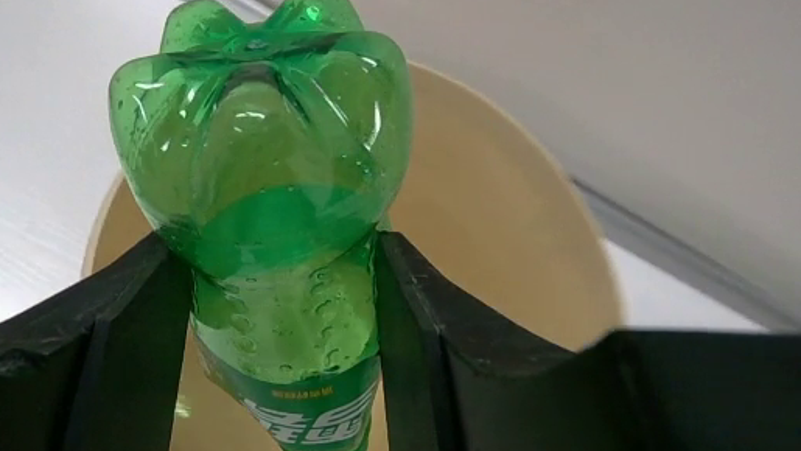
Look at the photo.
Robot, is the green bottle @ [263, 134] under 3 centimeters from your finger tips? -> Nope
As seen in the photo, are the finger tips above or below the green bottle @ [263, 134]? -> Below
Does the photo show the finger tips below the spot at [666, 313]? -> Nope
